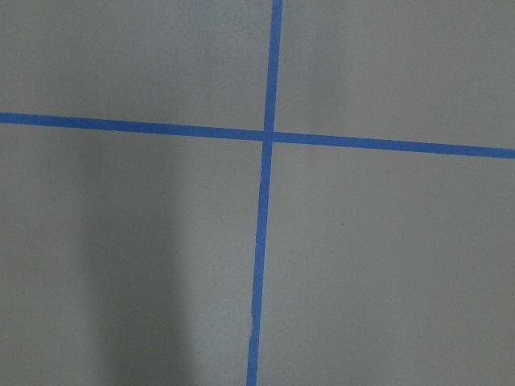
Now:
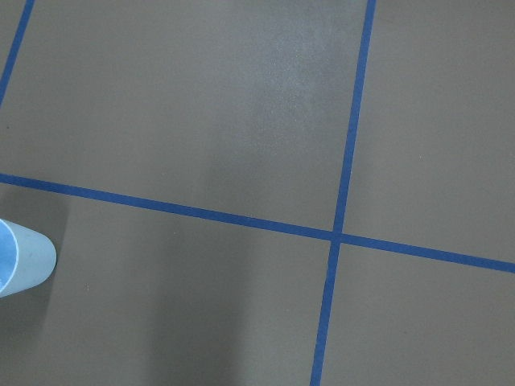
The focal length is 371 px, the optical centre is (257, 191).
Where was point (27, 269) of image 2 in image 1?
out of view
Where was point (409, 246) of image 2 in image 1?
[343, 138]
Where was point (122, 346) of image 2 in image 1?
[55, 273]
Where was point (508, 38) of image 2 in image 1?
out of view
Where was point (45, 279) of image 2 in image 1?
out of view
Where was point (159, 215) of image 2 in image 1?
[70, 132]
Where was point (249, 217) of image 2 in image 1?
[172, 124]
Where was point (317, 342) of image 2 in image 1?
[257, 244]
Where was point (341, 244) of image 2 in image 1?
[274, 143]
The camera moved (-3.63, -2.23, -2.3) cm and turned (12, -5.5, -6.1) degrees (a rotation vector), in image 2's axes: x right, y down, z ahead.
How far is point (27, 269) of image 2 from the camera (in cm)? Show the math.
In image 1: out of view, so can't triangulate
Estimated depth ≈ 32.8 cm
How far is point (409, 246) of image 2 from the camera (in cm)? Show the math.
In image 1: (343, 138)
Lens distortion: small
Without the rotation = (343, 138) rotated by (-12, 5.5, 6.1) degrees = (382, 227)
Shift in x = 382 − 409 = -27 px
Pixels from centre = 382 − 257 = 125 px
Depth = (focal length × move right − pixels from centre × move ahead) ÷ shift = (371 × (-3.63) − 125 × (-2.3)) ÷ (-27) = (-1346.73 − (-287.5)) ÷ (-27) = -1059.23 ÷ (-27) = 39.2 cm
